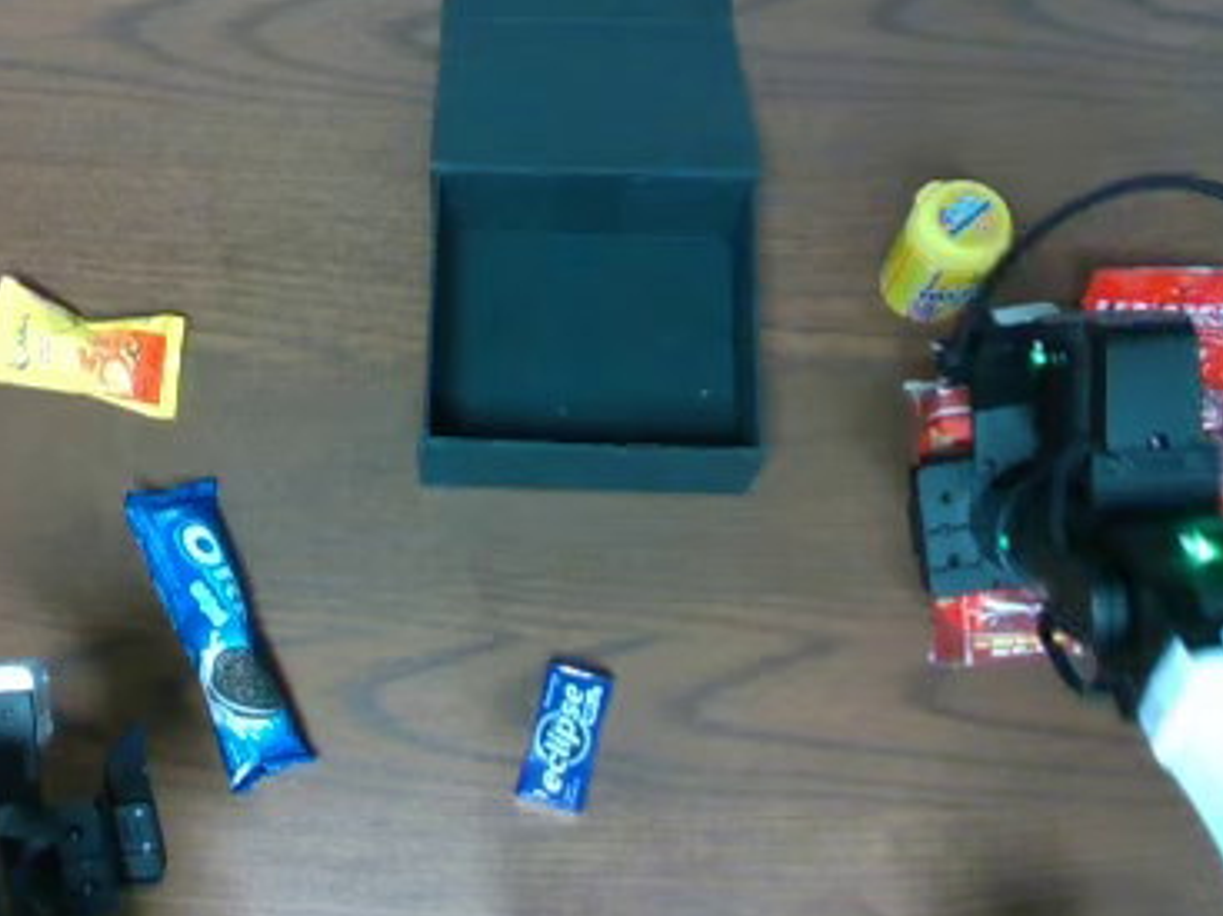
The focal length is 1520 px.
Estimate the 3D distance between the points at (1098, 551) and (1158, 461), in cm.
5.0
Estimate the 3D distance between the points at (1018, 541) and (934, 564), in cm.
6.0
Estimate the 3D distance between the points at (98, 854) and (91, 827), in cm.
1.6
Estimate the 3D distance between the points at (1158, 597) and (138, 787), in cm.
45.2
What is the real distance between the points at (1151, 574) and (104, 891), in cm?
47.6
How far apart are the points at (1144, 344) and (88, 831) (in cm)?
49.6
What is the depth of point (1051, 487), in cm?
65.7
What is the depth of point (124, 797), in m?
0.726
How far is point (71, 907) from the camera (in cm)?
72.2
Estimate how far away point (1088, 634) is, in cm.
54.9
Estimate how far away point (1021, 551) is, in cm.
65.3
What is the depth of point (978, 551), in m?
0.713
